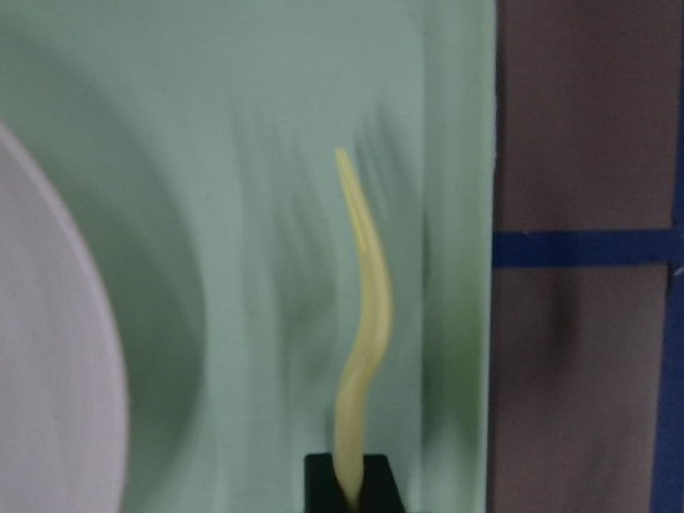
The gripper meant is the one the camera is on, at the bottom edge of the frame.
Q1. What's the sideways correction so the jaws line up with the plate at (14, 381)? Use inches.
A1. left: 3.6

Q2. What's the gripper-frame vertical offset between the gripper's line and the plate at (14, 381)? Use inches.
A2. up: 1.2

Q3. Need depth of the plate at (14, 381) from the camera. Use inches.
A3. 6.2

